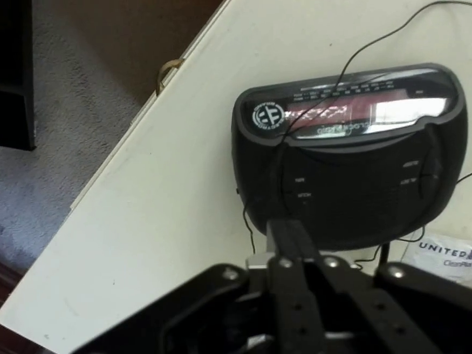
<question>Camera distance of the packet?</question>
<answer>about 12.3 inches</answer>
<question>Can I get the width of the black alarm clock?</question>
<answer>about 5.4 inches</answer>
<question>What depth would a depth sensor at the camera report for the black alarm clock?</question>
<answer>about 8.8 inches</answer>
